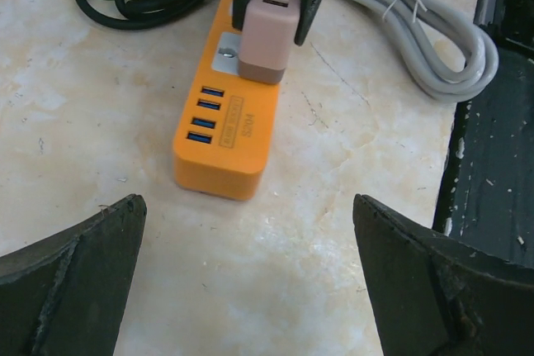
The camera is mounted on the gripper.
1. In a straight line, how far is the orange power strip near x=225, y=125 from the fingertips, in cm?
5.4 cm
